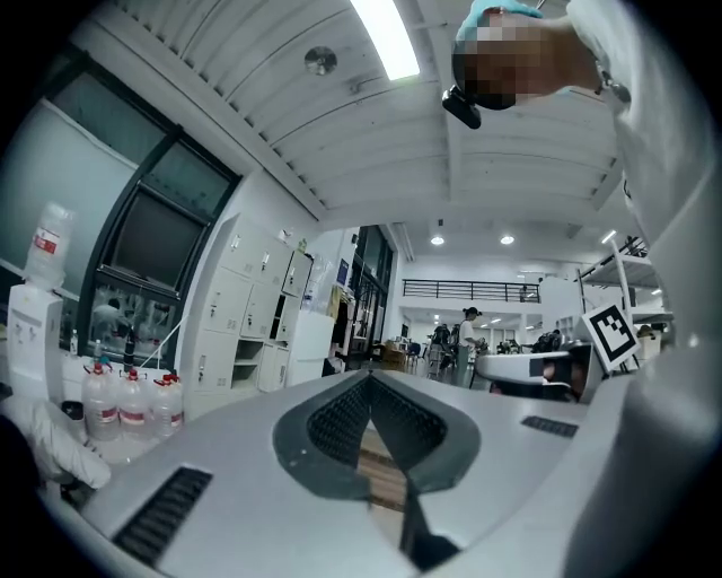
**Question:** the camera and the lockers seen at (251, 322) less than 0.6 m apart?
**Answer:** Nope.

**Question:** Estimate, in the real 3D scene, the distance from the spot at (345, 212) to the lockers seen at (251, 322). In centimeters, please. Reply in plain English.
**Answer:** The spot at (345, 212) and the lockers seen at (251, 322) sit about 191.0 cm from each other.

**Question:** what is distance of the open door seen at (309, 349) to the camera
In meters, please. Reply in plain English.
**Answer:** The open door seen at (309, 349) lies at roughly 1.720 m from the camera.

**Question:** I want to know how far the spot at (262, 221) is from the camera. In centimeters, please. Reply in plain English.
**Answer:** The distance from the camera to the spot at (262, 221) is 168.6 cm.

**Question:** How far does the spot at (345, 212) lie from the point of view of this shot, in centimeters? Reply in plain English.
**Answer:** The spot at (345, 212) sits 236.8 cm from the camera.

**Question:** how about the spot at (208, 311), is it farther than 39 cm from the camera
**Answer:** Yep.

